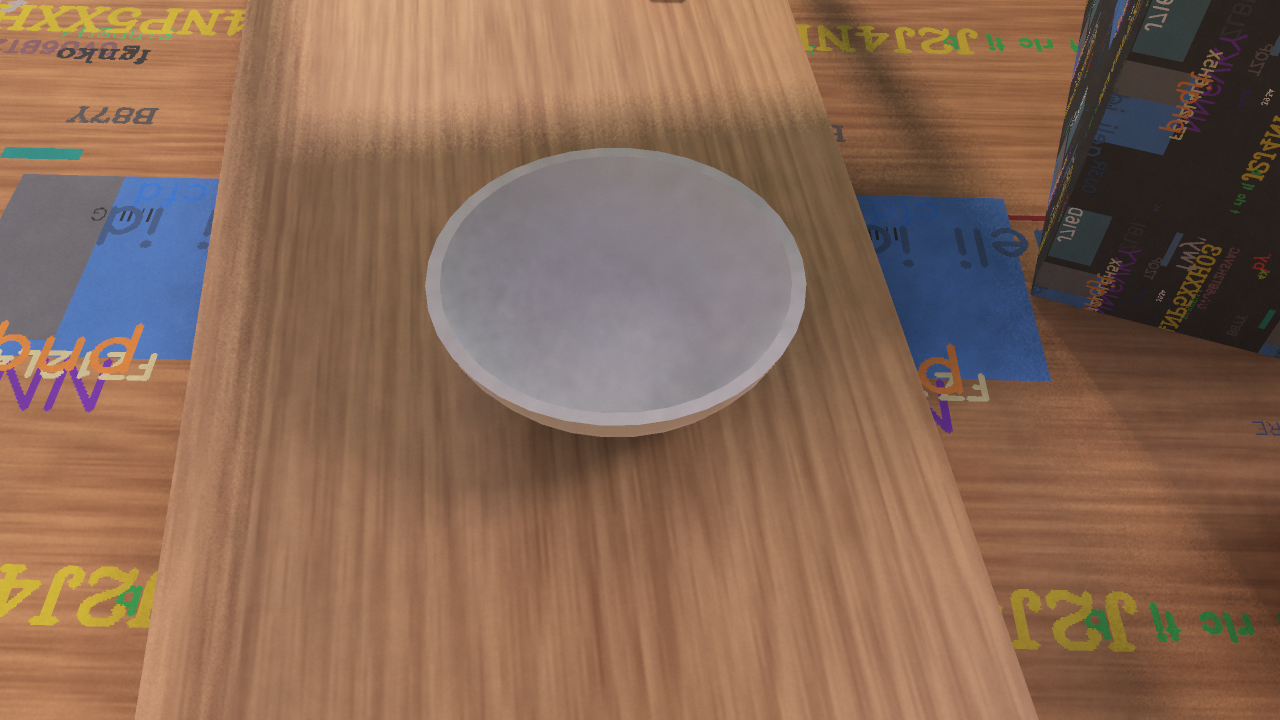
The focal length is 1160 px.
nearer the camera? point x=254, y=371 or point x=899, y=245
The nearer one is point x=254, y=371.
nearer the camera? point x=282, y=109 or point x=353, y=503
The nearer one is point x=353, y=503.
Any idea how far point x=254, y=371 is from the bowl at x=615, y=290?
Looks like 3.3 inches.
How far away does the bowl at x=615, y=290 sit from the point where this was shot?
10.6 inches.
